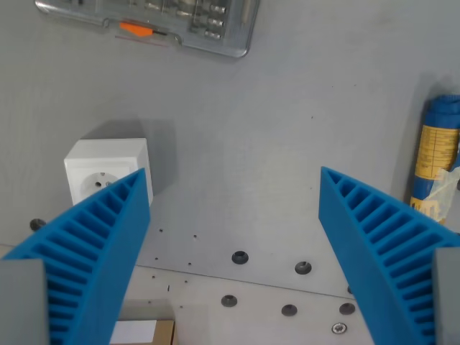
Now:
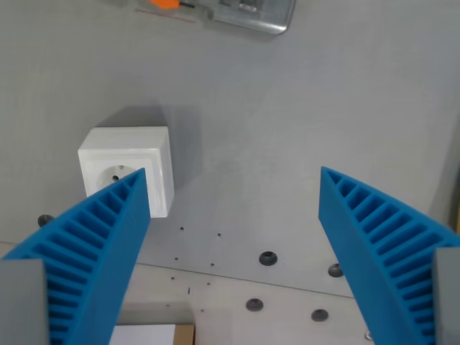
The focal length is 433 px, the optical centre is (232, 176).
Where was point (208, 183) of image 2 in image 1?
[184, 189]
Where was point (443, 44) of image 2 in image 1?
[386, 65]
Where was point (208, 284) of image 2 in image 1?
[186, 282]
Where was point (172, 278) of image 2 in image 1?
[153, 277]
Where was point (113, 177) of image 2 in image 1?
[96, 184]
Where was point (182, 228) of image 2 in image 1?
[161, 230]
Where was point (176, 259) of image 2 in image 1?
[156, 258]
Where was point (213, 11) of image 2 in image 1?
[182, 38]
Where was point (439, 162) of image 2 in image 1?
[389, 169]
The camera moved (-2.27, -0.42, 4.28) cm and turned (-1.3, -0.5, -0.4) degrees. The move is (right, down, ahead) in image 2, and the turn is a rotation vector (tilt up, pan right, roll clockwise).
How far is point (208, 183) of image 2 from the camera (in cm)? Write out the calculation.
Match in image 1: (184, 189)
Lens distortion: small
With the camera's turn undone = (184, 189) rotated by (1.3, 0.5, 0.4) degrees = (188, 179)
Disparity in x = 188 - 208 = -20 px
Pixels from centre = 188 - 232 = -44 px
Depth = (focal length × move right - pixels from centre × move ahead) / disparity = (433 × (-2.27) - (-44) × 4.28) / (-20) = (-982.91 - (-188.32)) / (-20) = -794.59 / (-20) = 39.7 cm
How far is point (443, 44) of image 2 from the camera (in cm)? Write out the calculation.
Match in image 1: (386, 65)
Lens distortion: small
With the camera's turn undone = (386, 65) rotated by (1.3, 0.5, 0.4) degrees = (392, 55)
Disparity in x = 392 - 443 = -51 px
Pixels from centre = 392 - 232 = 160 px
Depth = (focal length × move right - pixels from centre × move ahead) / disparity = (433 × (-2.27) - 160 × 4.28) / (-51) = (-982.91 - 684.8) / (-51) = -1667.71 / (-51) = 32.7 cm
